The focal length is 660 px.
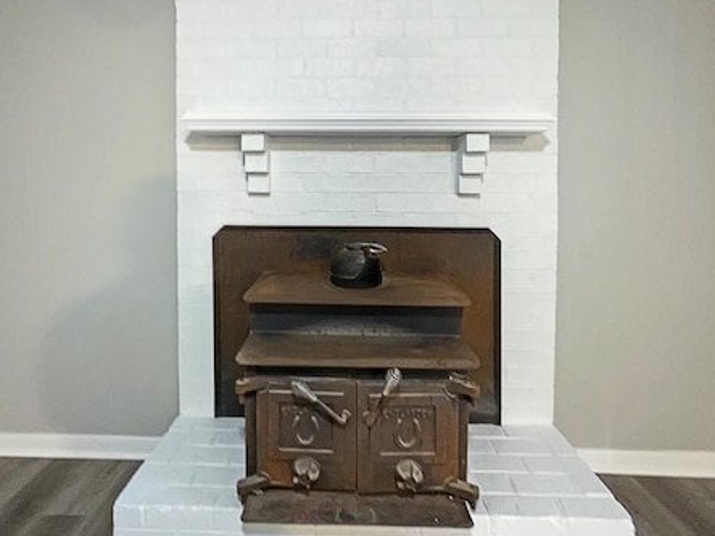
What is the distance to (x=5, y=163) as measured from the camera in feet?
9.48

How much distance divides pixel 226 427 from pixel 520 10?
2.09m

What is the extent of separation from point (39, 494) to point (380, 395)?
1533mm

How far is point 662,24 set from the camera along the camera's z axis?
283 centimetres

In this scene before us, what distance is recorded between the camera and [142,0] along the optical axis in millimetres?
2832

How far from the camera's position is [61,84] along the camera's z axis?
9.38ft

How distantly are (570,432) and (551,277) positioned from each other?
71 centimetres

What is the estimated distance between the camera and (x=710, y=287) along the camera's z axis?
2.89 meters

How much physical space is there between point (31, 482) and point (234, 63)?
1.93m

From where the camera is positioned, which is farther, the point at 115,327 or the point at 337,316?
the point at 115,327

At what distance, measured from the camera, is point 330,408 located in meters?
2.03

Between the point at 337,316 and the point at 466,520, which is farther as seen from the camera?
the point at 337,316

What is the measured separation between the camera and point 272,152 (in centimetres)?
279

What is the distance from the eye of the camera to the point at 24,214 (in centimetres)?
291

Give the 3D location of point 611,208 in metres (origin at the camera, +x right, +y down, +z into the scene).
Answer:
(1.08, -0.26, 2.89)

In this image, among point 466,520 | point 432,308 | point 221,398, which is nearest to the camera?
point 466,520

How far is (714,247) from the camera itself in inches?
113

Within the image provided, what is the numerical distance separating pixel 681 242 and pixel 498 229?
794 mm

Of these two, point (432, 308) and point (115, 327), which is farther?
point (115, 327)

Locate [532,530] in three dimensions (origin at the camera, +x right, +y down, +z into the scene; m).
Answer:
(0.54, 0.81, 2.06)

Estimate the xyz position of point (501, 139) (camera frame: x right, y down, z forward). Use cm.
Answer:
(60, -54, 279)

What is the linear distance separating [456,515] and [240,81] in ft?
6.14

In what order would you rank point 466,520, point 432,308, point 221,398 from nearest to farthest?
point 466,520 → point 432,308 → point 221,398
